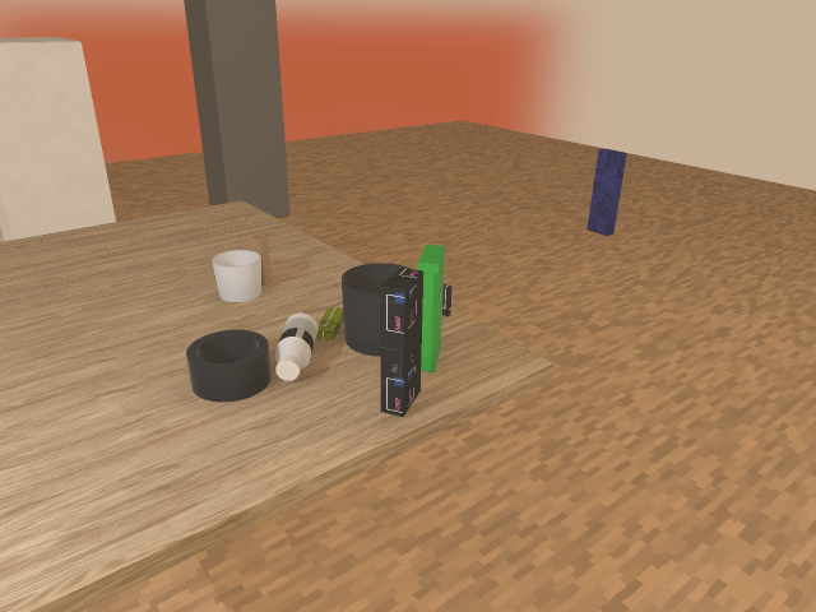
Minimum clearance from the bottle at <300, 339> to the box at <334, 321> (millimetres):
7 millimetres
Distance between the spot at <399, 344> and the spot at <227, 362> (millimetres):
274 millimetres
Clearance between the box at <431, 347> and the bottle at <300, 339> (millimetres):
140 millimetres
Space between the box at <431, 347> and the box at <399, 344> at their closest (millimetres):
45 millimetres
